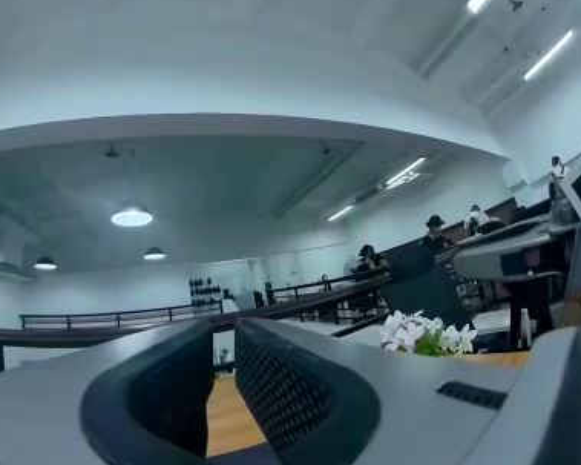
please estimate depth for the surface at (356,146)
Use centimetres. 444.4 cm
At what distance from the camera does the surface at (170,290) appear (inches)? 203.5 in
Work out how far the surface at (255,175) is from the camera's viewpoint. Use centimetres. 438.3 cm
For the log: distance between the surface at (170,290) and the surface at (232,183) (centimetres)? 314.8 cm
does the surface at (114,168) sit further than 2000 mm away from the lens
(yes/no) yes
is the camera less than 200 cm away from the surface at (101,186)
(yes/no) no
